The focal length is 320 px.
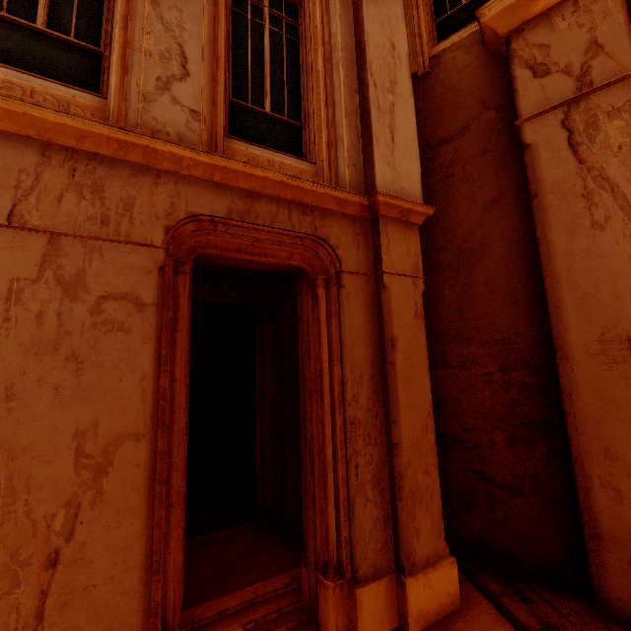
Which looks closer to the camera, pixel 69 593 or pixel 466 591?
pixel 69 593

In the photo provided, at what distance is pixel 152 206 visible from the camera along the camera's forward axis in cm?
276

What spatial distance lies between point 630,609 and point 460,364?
9.42 feet

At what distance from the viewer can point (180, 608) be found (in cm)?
265

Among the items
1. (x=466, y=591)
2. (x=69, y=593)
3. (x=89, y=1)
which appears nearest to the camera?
(x=69, y=593)

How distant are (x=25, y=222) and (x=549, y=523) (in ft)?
20.2

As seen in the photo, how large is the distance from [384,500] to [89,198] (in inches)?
158

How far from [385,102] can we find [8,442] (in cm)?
513

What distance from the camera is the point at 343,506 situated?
329cm

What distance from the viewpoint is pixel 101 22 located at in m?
3.22

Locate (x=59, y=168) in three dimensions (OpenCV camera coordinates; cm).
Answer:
(-201, -116, 248)

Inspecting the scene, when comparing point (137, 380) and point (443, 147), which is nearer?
point (137, 380)

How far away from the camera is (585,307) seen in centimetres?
362

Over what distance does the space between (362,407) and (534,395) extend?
242 centimetres

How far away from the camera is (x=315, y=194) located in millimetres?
3518

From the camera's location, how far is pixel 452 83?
520 cm

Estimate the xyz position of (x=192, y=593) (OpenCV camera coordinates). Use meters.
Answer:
(-1.40, 3.15, 3.59)

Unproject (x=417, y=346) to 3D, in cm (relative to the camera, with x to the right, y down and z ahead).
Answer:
(123, 38, 381)

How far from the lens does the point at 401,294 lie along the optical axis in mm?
3822

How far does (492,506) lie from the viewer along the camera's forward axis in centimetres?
424

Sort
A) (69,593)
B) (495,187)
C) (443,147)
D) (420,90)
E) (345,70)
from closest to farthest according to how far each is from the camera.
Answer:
(69,593)
(345,70)
(495,187)
(443,147)
(420,90)

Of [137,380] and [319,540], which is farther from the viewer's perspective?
[319,540]

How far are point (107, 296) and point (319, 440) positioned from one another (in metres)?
2.48
